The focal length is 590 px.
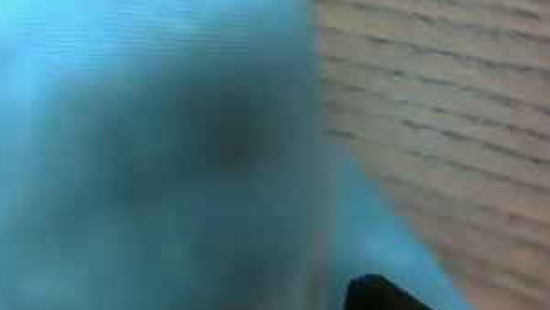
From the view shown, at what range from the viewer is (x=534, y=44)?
18.1 cm

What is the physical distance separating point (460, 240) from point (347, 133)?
0.138ft

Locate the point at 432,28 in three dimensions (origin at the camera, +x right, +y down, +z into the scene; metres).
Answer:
(0.045, -0.038, 0.181)

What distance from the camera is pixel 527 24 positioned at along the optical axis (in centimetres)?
18.1

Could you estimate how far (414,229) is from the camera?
18.1 centimetres

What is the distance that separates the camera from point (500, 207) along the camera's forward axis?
18.1cm

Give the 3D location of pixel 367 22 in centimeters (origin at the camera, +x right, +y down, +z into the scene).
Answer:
(2.7, -4.0, 18.1)

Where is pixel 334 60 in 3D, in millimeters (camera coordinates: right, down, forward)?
(17, -28, 182)

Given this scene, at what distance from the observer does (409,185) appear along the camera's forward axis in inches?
7.14

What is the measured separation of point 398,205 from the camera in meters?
0.182

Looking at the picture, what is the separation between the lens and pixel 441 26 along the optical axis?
181 millimetres

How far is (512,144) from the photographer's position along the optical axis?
0.594 feet

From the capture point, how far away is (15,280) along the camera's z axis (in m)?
0.135
